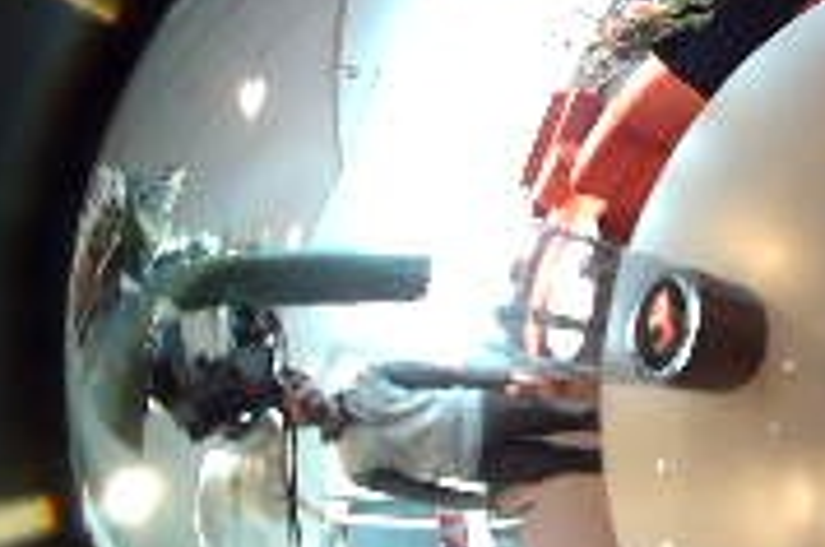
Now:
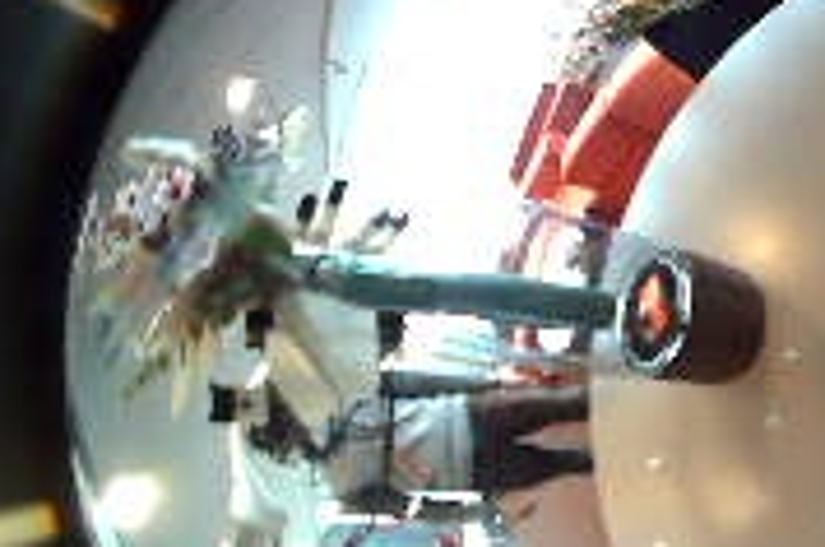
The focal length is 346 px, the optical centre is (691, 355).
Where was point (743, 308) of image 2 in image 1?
[747, 322]
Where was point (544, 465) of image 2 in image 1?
[547, 462]
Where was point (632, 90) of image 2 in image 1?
[642, 103]
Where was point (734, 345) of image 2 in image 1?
[738, 356]
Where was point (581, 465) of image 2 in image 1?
[587, 464]
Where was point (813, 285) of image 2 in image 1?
[817, 293]
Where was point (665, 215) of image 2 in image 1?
[674, 227]
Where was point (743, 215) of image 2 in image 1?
[750, 229]
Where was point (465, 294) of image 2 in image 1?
moved
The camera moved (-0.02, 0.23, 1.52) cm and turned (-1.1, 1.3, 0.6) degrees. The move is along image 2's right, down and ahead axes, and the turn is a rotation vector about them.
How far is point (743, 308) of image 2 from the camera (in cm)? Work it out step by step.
In image 1: (747, 322)
Lens distortion: small
Without the rotation = (747, 322) rotated by (1.1, -1.3, -0.6) degrees = (739, 315)
Shift in y = 315 − 308 = 7 px, too small to triangulate
Depth by eye ≈ 29.3 cm
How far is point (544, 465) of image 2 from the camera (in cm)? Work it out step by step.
In image 1: (547, 462)
Lens distortion: too large to triangulate
Depth by eye ≈ 116.1 cm
